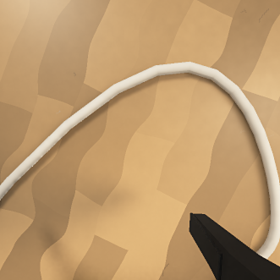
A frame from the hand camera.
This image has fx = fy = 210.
Q: Is pixel (200, 155) less than 4.6 inches out from the lens? Answer in JSON.
A: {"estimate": false}
Q: Please tell me the depth of pixel (201, 158) as seen from the camera. Answer in inches. A rough figure will do. Answer in JSON.
A: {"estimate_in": 6}
Q: how far apart pixel (245, 46) and pixel (176, 62)
Answer in inches. A rough figure will do. Answer in JSON.
A: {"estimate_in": 2}
Q: Please tell me the depth of pixel (4, 177) as seen from the camera. Answer in inches. A rough figure will do. Answer in JSON.
A: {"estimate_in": 6}
Q: For this image, determine the depth of pixel (176, 62). Answer in inches. A rough figure will do. Answer in JSON.
A: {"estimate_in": 6}
Q: From this vantage point, how far off is pixel (256, 197) (inches)? A rough figure will do. Answer in JSON.
A: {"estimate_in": 6}
Q: Depth reading at pixel (234, 86) (inches)? A rough figure will do. Answer in JSON.
A: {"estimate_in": 6}
